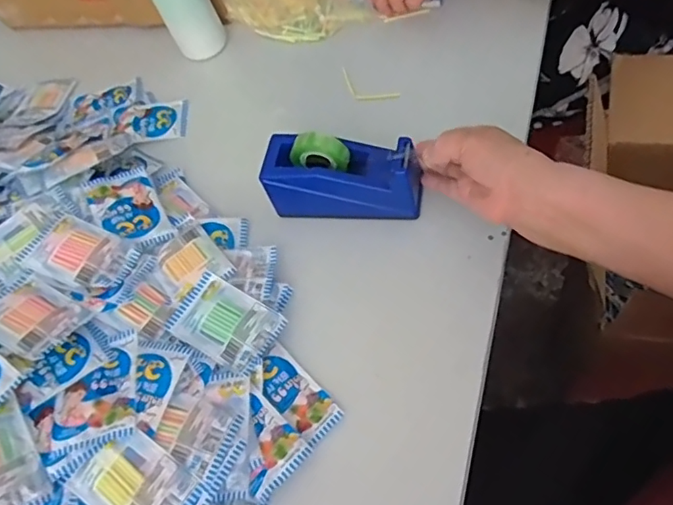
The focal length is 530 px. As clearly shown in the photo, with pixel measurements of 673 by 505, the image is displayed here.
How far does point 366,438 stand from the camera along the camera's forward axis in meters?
0.45

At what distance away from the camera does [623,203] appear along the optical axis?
378 millimetres

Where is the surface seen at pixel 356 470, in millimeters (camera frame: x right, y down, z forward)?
(17, 179, 437)

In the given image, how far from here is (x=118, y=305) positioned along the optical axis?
51.0 cm

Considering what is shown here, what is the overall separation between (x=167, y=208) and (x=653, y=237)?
0.47 meters

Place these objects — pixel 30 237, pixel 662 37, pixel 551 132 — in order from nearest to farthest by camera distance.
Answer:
1. pixel 30 237
2. pixel 662 37
3. pixel 551 132

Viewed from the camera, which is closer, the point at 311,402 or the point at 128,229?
the point at 311,402

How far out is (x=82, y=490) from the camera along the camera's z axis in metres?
0.43

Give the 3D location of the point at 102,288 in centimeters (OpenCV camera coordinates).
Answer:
(-21.9, 3.4, 51.7)

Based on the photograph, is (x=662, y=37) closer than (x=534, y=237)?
No

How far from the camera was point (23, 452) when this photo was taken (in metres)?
0.43

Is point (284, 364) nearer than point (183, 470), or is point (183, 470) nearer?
point (183, 470)

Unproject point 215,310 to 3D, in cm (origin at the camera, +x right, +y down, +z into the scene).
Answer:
(-11.1, 5.4, 49.9)

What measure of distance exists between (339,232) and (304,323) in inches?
3.92

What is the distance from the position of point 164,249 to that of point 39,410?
0.587ft

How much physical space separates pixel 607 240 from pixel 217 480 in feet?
1.14

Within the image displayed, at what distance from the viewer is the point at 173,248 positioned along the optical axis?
55.0 centimetres

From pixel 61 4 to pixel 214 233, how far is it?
1.656 feet

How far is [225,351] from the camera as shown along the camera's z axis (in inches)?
18.79

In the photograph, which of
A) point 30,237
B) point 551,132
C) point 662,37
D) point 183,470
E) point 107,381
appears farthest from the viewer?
point 551,132

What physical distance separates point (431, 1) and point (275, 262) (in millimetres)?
416

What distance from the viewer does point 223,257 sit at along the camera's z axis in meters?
0.53

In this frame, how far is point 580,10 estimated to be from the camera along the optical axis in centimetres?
72.3
